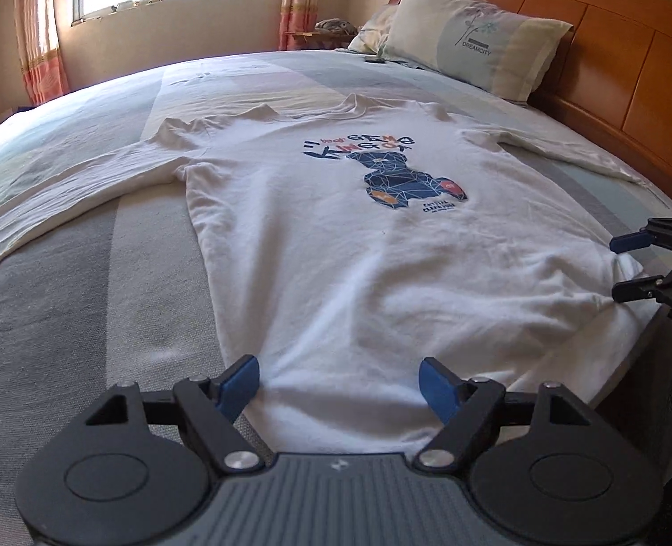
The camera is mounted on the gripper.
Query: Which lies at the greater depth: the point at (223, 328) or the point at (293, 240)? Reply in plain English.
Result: The point at (293, 240) is the more distant one.
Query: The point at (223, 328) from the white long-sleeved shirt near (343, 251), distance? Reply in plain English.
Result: My estimate is 3.8 inches.
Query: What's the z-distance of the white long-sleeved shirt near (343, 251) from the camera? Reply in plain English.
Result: Roughly 8.8 inches from the viewpoint.
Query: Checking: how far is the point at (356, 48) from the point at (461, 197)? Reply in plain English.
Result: About 59.7 inches.
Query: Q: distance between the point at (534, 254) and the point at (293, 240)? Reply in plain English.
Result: Roughly 7.7 inches.
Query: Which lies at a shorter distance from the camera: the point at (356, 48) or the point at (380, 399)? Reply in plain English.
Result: The closer one is the point at (380, 399).
